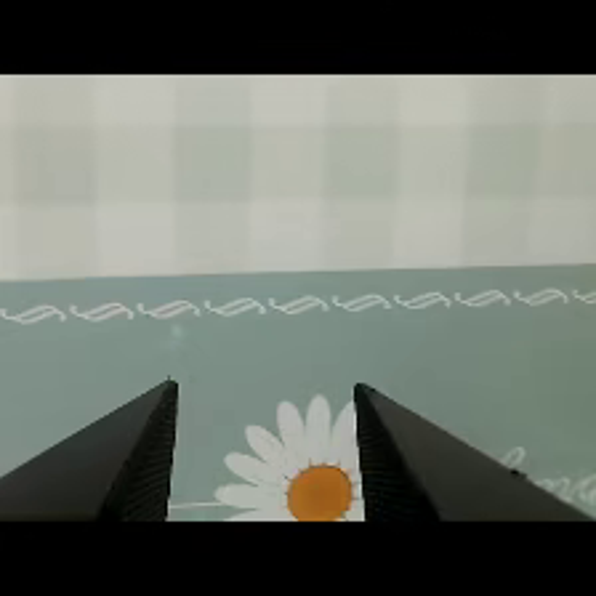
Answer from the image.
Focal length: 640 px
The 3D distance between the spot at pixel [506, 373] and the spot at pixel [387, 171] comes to 13.5 cm.
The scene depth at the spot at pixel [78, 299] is 32.9 cm.
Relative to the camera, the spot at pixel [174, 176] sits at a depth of 32.5 cm.
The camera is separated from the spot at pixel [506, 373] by 36.5 cm.
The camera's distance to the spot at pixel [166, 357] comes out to 34.0 cm.
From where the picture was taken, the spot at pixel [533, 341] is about 36.4 cm away.
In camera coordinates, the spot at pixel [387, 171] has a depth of 33.7 cm.
